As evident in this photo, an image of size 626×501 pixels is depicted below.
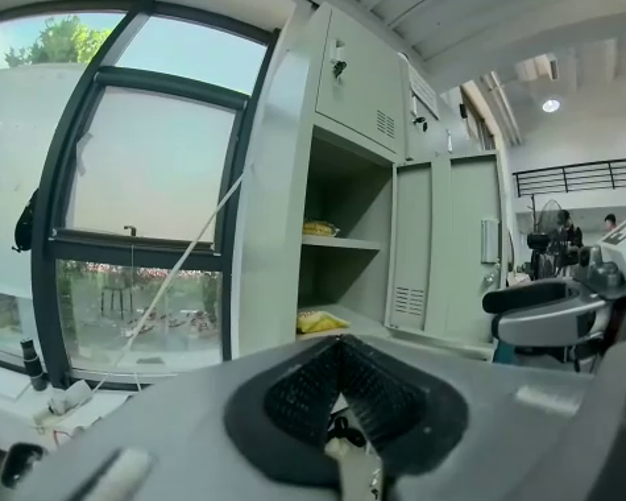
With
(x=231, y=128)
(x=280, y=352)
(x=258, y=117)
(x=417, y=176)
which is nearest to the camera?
(x=280, y=352)

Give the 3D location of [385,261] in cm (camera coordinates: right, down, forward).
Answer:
(18.8, 3.1, 49.7)

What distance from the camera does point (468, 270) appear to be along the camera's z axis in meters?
0.342

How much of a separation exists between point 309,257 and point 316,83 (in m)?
0.605

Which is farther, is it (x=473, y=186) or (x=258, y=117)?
(x=258, y=117)

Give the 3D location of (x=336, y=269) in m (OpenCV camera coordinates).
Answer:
(0.082, 0.067, 0.687)

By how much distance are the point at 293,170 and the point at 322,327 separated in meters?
0.333

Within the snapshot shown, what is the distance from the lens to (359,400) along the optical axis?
3.43 inches

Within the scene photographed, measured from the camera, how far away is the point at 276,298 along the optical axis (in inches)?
13.52

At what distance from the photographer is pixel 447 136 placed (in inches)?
24.61

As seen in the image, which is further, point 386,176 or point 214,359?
point 214,359

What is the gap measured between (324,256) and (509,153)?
6650mm

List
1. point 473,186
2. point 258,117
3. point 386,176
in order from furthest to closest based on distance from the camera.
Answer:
point 258,117, point 386,176, point 473,186

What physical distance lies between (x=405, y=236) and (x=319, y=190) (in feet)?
1.503

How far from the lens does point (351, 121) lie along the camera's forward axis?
1.254 feet

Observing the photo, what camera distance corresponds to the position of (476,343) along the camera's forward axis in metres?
0.311

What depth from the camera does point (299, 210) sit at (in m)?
0.335

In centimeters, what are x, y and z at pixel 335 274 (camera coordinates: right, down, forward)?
(7.8, 8.7, 69.4)

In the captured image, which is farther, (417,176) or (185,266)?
(185,266)

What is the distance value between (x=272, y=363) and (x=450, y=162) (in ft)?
1.614

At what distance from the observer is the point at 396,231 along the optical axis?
461 millimetres

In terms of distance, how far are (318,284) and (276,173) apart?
49.5 centimetres

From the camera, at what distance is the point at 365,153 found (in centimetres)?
42.1
